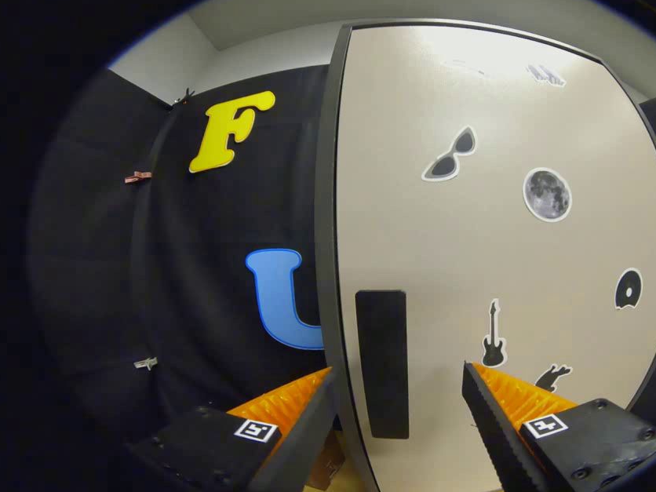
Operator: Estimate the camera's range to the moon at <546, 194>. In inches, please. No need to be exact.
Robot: ~5 in
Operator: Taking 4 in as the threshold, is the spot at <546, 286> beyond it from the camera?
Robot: yes
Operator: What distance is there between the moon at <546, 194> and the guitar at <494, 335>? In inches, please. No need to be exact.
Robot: ~5 in
